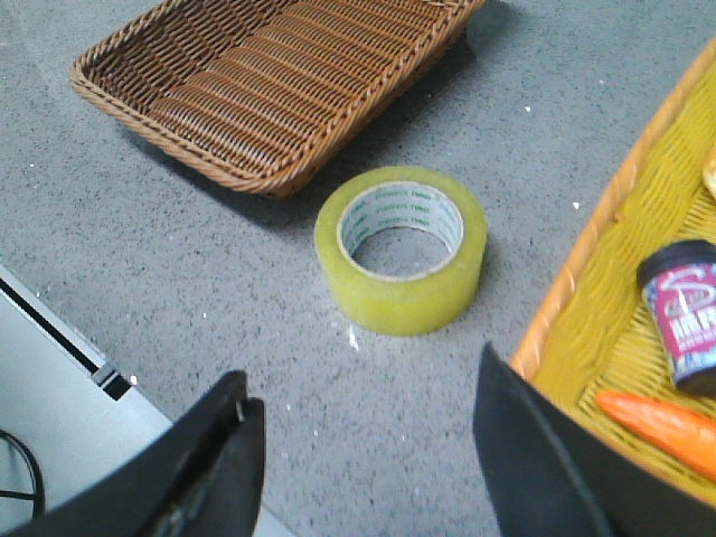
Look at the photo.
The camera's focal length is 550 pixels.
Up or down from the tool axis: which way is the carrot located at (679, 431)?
down
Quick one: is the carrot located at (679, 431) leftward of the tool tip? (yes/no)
no
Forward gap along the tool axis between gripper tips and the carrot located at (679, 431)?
~0.134 m
